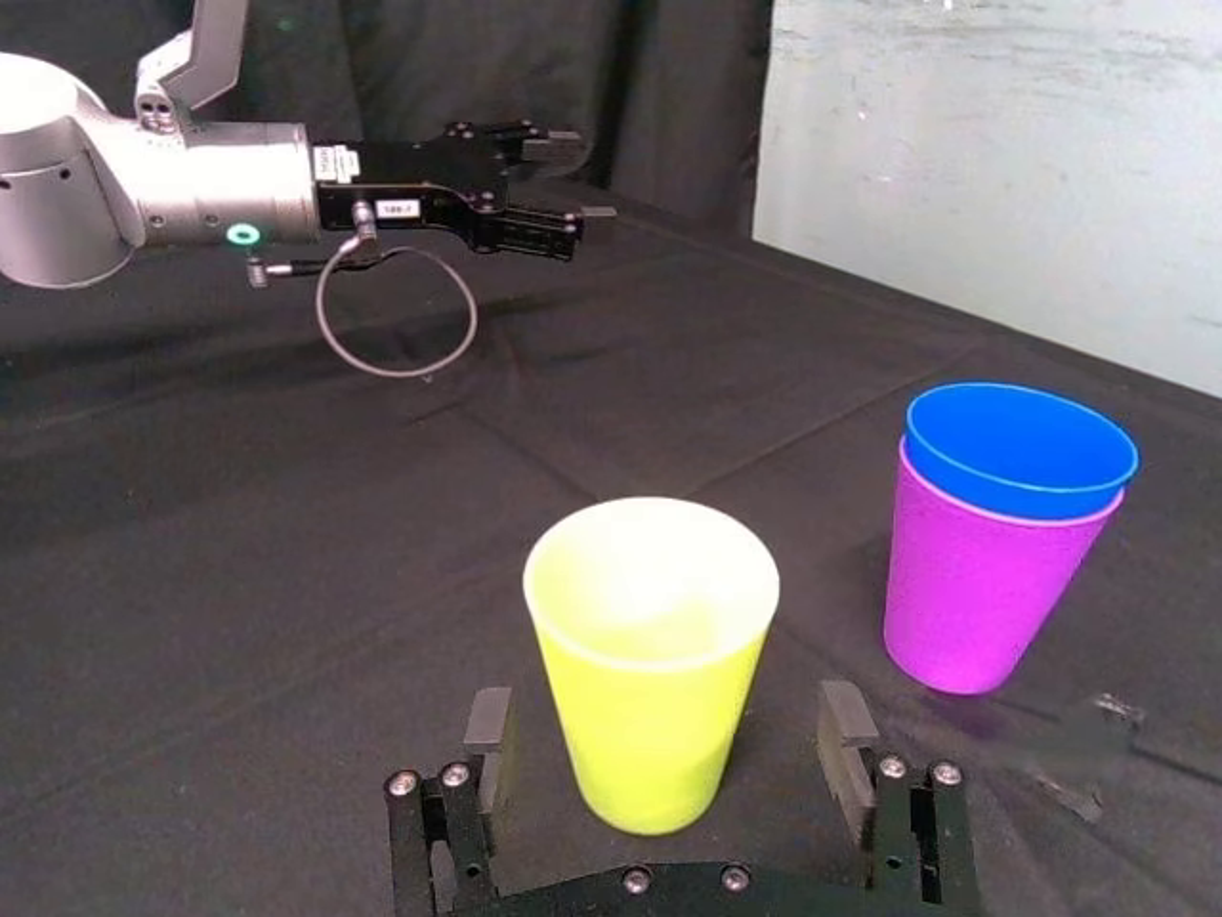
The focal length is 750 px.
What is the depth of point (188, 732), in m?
0.248
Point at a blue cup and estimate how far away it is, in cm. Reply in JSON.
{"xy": [1016, 449], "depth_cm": 25.6}
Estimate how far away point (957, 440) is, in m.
0.259
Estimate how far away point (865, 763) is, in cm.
15.5
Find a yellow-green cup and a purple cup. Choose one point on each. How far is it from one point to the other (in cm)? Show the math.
Yellow-green cup: at (652, 591), depth ≈ 22.1 cm
Purple cup: at (978, 581), depth ≈ 22.3 cm
Offset across the image ≈ 9.7 cm
Depth offset = 22.3 - 22.1 = 0.2 cm
Total distance = sqrt(offset across the image^2 + depth offset^2) = sqrt(9.7^2 + 0.2^2) = 9.7 cm
